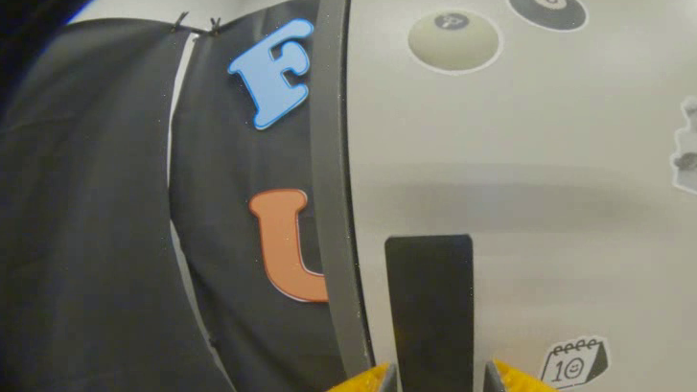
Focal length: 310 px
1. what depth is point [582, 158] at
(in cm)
10.6 cm
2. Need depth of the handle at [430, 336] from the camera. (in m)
0.126 m
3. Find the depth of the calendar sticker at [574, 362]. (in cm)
10.4 cm
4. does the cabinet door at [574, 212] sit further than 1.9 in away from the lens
yes
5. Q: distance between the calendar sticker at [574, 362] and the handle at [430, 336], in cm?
7.9 cm
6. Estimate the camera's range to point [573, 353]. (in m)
0.104 m
